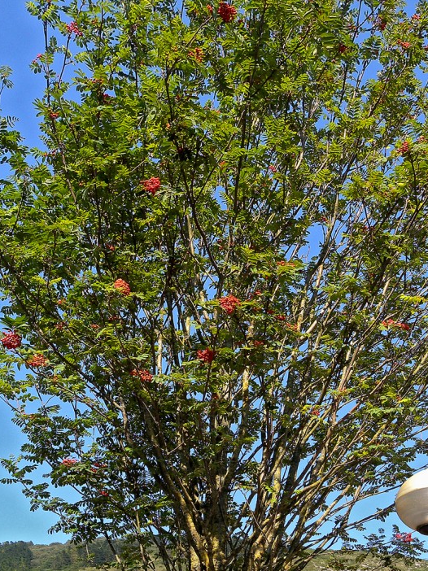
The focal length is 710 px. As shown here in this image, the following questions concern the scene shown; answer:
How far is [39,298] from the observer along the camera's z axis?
23.4 ft

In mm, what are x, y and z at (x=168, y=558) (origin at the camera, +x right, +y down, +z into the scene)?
(-518, 3077, 7894)

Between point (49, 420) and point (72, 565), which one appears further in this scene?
point (72, 565)

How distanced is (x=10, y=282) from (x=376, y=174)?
12.7 ft

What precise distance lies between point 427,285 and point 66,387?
14.3ft

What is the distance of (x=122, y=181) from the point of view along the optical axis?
6932 millimetres

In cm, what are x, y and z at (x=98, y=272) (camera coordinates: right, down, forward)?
(-116, -13, 711)

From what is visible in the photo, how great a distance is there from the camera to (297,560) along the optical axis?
27.1 ft

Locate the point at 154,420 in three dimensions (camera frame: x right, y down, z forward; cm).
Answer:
(-61, 139, 720)

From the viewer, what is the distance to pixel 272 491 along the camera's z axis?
7.02 metres

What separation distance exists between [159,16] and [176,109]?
154cm

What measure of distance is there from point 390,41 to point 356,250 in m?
2.40

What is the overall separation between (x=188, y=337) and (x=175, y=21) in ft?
10.5

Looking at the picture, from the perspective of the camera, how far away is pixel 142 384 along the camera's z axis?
6.94 metres

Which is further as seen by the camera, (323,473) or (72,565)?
(72,565)

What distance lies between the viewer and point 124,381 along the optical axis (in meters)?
7.15

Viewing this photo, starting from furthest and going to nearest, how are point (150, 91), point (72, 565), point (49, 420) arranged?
point (72, 565) > point (49, 420) > point (150, 91)

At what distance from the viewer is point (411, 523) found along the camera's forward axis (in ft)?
14.8

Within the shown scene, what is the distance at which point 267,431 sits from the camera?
7.94m

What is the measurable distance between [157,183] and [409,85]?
3781 millimetres

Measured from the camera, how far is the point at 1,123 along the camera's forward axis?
734cm

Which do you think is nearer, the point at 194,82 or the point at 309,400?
the point at 194,82

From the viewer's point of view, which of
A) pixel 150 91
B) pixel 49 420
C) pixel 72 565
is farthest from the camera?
pixel 72 565
